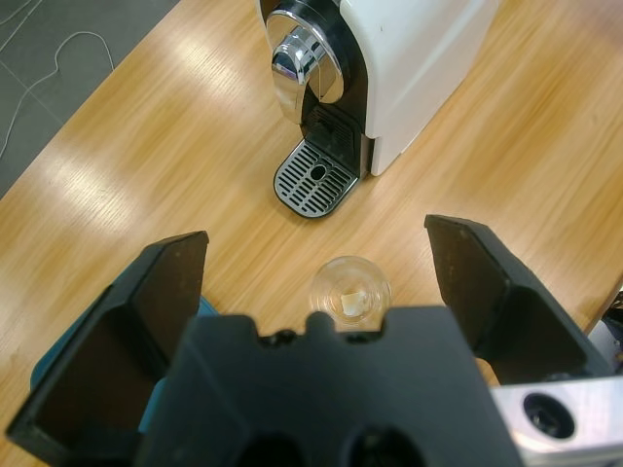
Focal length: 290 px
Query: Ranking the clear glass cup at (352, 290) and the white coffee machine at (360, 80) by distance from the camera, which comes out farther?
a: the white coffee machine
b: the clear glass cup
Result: b
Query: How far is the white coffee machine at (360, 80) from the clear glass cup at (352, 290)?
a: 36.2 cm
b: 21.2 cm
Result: b
